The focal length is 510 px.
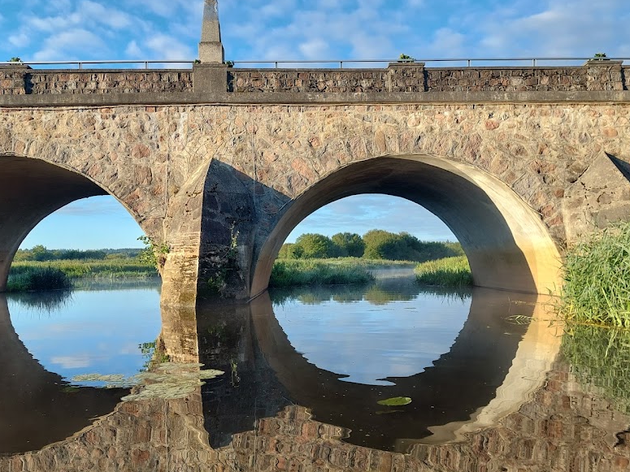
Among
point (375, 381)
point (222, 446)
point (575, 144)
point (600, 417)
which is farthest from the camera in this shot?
point (575, 144)

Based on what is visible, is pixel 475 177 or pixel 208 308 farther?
pixel 475 177

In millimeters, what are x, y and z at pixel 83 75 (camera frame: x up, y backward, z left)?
(3693, -11660, 5352)

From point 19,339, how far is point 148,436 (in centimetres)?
559

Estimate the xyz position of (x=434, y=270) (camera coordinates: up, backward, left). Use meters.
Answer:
(-1.59, -23.34, -5.39)

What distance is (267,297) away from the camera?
1537cm

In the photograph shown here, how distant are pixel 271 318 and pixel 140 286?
45.6 feet

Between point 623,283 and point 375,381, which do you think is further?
point 623,283

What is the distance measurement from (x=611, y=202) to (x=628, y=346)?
17.6ft

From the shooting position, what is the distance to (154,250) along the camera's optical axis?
427 inches

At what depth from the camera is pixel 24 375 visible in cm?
506

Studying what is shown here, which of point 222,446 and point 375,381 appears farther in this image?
point 375,381

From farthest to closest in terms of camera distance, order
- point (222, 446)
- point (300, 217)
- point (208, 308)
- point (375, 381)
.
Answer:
point (300, 217), point (208, 308), point (375, 381), point (222, 446)

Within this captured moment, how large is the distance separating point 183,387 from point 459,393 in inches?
94.1

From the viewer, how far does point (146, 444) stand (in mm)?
3100

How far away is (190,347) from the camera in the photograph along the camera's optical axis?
21.1ft

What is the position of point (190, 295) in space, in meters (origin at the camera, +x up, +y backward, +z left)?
(-1.16, -9.84, 2.43)

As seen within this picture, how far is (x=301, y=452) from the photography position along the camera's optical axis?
2988 millimetres

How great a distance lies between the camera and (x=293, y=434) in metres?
3.30

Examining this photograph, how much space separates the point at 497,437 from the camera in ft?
10.7

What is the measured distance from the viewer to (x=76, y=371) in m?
5.20

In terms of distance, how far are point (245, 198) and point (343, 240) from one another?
47718 millimetres

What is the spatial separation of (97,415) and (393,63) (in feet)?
34.3
